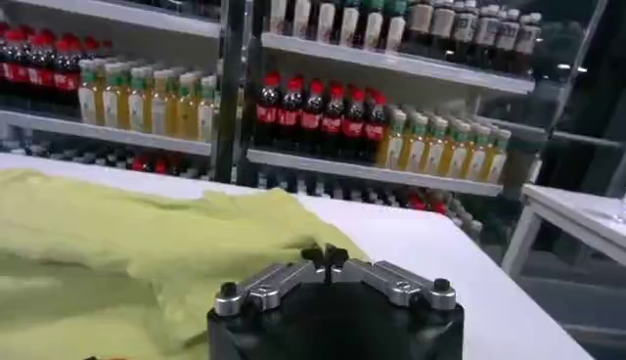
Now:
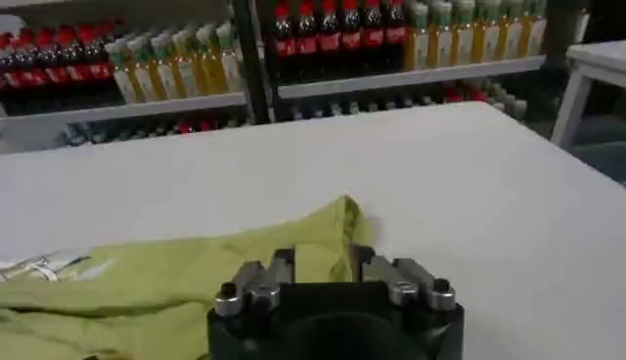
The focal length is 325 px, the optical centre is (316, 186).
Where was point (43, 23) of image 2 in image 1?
[24, 22]
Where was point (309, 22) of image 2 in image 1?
[294, 98]
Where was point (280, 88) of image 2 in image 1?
[250, 150]
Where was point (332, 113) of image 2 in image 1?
[296, 189]
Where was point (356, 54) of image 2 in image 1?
[333, 138]
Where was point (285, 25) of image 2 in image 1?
[270, 94]
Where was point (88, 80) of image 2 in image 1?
[47, 87]
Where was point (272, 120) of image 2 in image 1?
[233, 179]
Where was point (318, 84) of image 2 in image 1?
[289, 156]
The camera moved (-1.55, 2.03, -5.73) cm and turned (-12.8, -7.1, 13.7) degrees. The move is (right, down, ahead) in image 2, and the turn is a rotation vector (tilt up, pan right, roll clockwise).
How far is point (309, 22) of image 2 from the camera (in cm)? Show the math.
In image 1: (294, 98)
Lens distortion: small
With the camera's turn undone = (294, 98) rotated by (12.8, 7.1, -13.7) degrees = (303, 19)
Parallax in x = 303 - 309 = -6 px, too small to triangulate
Depth by eye: about 102.7 cm
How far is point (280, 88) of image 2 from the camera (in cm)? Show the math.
In image 1: (250, 150)
Lens distortion: small
With the camera's turn undone = (250, 150) rotated by (12.8, 7.1, -13.7) degrees = (273, 88)
Parallax in x = 273 - 280 = -7 px, too small to triangulate
Depth by eye: about 107.6 cm
